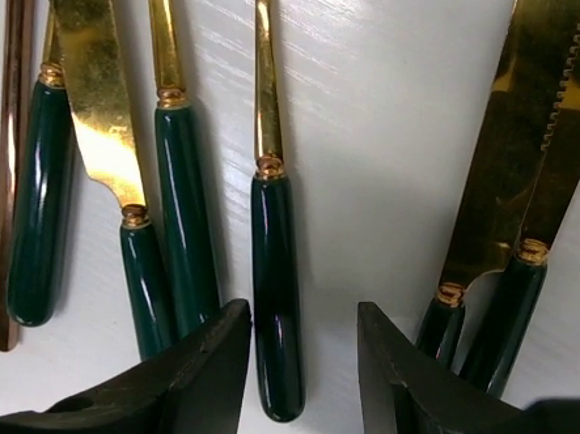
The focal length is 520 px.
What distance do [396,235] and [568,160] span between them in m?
0.05

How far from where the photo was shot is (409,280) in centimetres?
14.1

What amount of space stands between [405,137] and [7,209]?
120mm

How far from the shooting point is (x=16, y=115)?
14.7cm

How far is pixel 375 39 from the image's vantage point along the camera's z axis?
120 mm

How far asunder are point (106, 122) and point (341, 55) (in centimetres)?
6.3

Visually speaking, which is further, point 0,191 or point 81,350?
point 81,350

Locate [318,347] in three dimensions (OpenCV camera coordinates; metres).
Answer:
(0.009, 0.040, 0.157)

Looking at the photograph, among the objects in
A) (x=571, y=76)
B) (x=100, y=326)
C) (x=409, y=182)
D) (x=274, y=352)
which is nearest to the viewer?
(x=571, y=76)

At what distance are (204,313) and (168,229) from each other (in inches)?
1.06

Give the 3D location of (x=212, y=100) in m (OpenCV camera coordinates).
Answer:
(-0.020, -0.030, 0.134)

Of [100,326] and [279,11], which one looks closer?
[279,11]

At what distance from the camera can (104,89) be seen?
0.440 feet

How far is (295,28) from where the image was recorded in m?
0.12

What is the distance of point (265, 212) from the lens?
137 mm

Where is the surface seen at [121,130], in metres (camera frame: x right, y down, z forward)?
(-0.044, -0.022, 0.138)

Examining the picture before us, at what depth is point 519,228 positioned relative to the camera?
12.4cm

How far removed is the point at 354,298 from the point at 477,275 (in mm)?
35

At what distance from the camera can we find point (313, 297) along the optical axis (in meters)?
0.15

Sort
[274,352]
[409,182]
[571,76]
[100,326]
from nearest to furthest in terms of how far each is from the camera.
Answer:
[571,76] < [409,182] < [274,352] < [100,326]

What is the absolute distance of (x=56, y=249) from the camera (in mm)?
160

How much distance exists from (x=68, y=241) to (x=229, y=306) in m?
0.06

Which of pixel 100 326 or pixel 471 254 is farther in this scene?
pixel 100 326
